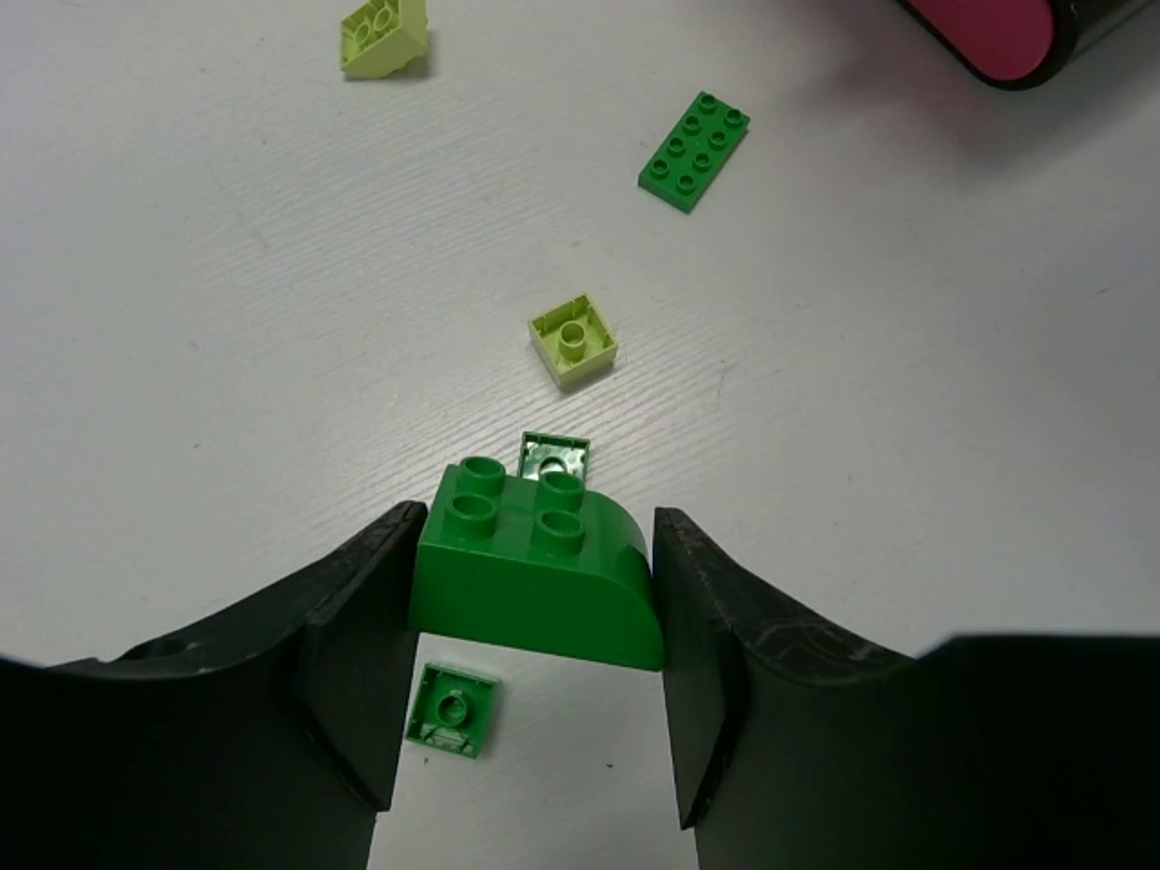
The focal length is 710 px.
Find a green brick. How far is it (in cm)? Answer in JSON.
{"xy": [702, 140], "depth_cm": 37.7}
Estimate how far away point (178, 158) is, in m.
0.382
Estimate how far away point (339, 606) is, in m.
0.091
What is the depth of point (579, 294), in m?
0.364
